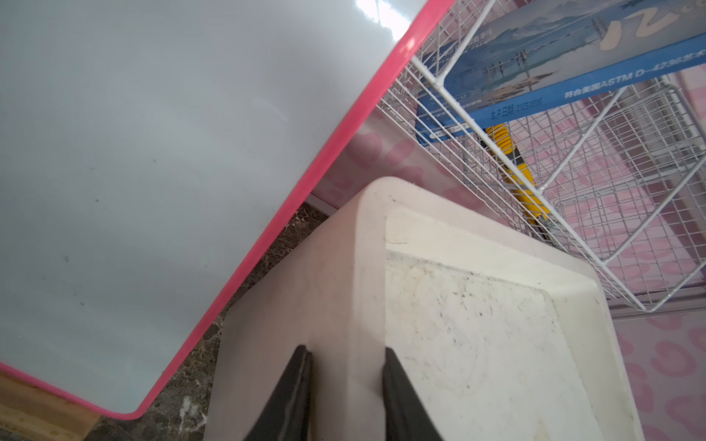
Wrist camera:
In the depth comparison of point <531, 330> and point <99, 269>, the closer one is point <99, 269>.
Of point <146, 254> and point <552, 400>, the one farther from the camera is point <552, 400>.
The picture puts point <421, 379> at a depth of 12.3 cm.
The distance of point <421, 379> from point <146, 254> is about 14.2 cm.
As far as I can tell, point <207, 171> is 9.1 cm from the camera.
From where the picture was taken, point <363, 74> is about 7.3 cm away.
